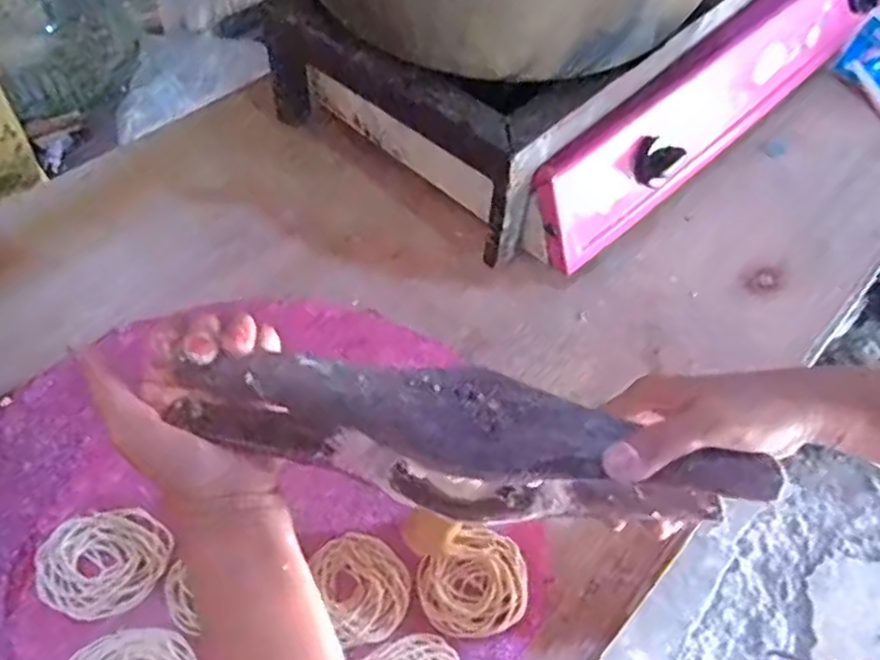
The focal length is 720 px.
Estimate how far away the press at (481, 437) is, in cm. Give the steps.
Edge pixels: (181, 422), (781, 468)
Real size: about 32.8 cm
Size in the image = sqrt((781 - 181)^2 + (468 - 422)^2) = 602 px
Distance = focal length * real size / size in the image = 720 * 32.8 / 602 = 39.2 cm
